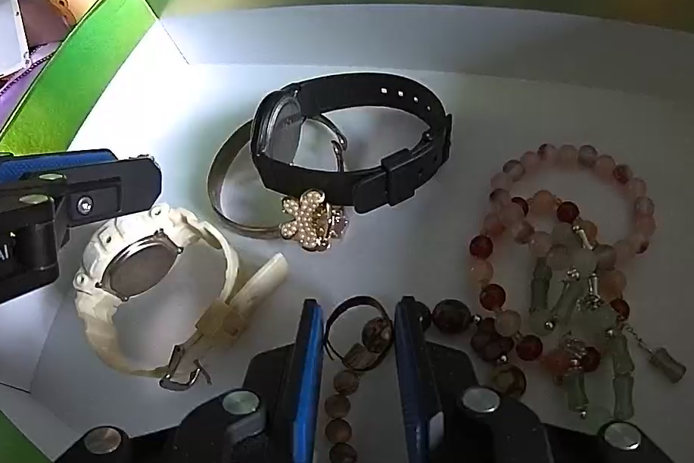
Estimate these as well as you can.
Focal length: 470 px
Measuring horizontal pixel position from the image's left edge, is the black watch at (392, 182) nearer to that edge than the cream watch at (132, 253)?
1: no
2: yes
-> 1
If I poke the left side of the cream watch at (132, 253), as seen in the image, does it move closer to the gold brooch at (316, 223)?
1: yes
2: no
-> 1
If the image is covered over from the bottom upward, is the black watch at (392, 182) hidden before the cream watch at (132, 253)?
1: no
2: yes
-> 1
